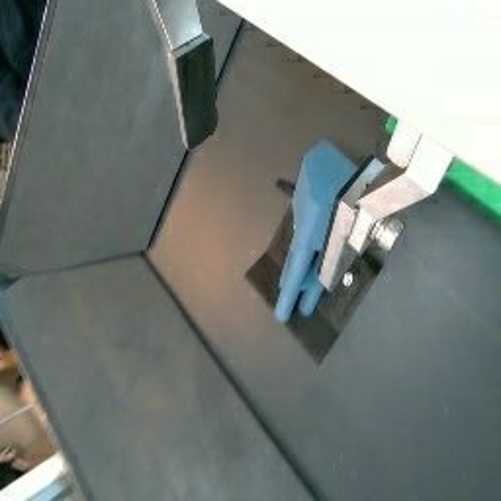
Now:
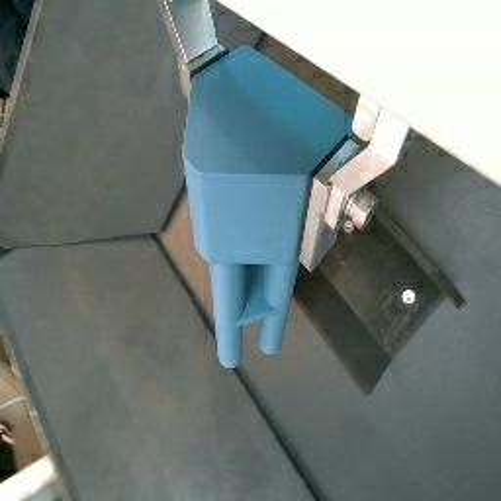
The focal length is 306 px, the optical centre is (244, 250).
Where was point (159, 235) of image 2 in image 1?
[146, 252]
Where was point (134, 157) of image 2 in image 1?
[119, 187]
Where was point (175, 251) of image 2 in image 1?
[160, 265]
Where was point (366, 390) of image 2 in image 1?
[318, 361]
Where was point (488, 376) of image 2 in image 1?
[413, 337]
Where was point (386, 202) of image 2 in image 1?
hidden
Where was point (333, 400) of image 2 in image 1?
[298, 375]
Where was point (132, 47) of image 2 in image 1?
[112, 97]
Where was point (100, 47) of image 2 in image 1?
[85, 100]
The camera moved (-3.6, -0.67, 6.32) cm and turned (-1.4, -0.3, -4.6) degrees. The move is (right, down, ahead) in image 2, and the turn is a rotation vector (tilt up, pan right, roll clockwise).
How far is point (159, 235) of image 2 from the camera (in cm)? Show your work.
Match in image 1: (146, 252)
Lens distortion: small
With the camera's turn undone = (146, 252) rotated by (1.4, 0.3, 4.6) degrees = (148, 237)
Parallax in x = 148 - 159 = -11 px
Pixels from centre = 148 - 244 = -96 px
Depth = (focal length * move right - pixels from centre * move ahead) / parallax = (306 * (-3.6) - (-96) * 6.32) / (-11) = (-1101.6 - (-606.72)) / (-11) = -494.88 / (-11) = 45.0 cm
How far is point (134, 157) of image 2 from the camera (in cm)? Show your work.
Match in image 1: (119, 187)
Lens distortion: small, but non-square pixels can throw off triangulation
Depth by eye ~ 39.6 cm
